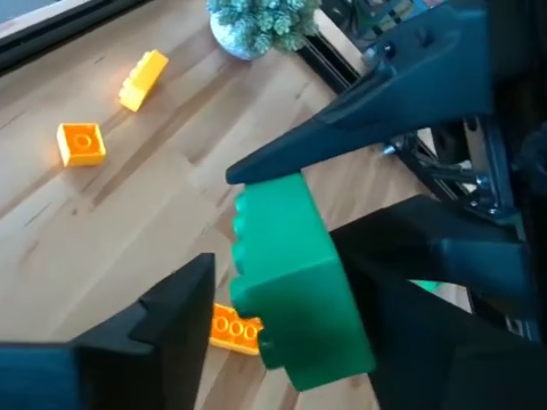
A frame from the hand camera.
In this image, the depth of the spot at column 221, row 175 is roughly 43 cm.
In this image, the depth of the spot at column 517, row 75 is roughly 11 cm.
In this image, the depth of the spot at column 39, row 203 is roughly 30 cm.
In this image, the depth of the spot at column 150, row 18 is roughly 46 cm.
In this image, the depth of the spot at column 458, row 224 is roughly 13 cm.
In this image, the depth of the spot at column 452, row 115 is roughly 12 cm.
